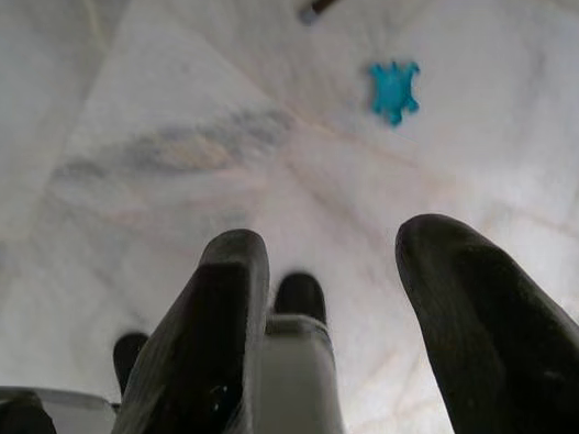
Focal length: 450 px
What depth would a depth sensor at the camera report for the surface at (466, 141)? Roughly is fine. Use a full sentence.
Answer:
Along the camera's viewing axis, the surface at (466, 141) is 64 centimetres out.
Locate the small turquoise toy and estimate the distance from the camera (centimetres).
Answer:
(392, 89), 63 centimetres
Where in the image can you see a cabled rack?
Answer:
The camera can't see the cabled rack from here.
